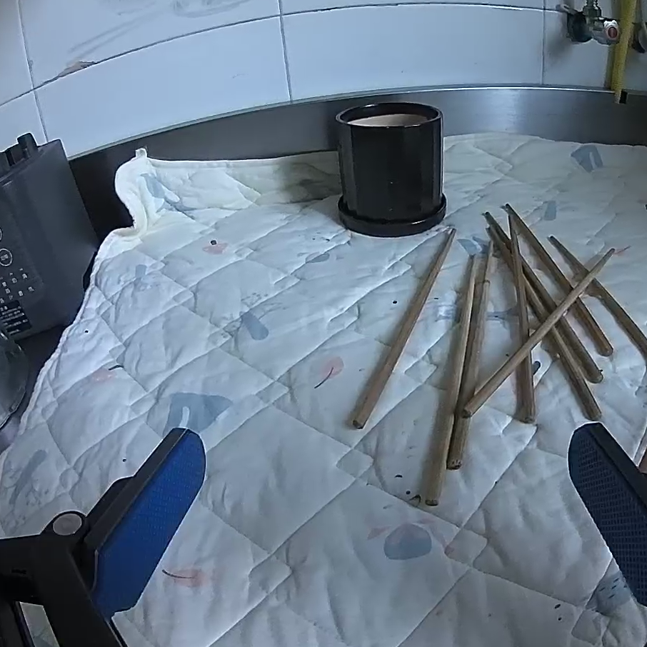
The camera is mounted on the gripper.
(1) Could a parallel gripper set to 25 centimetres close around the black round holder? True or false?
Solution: True.
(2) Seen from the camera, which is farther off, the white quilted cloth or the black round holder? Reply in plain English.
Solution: The black round holder is further away.
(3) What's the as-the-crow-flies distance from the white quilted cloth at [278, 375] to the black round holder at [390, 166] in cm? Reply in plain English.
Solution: 22 centimetres or so.
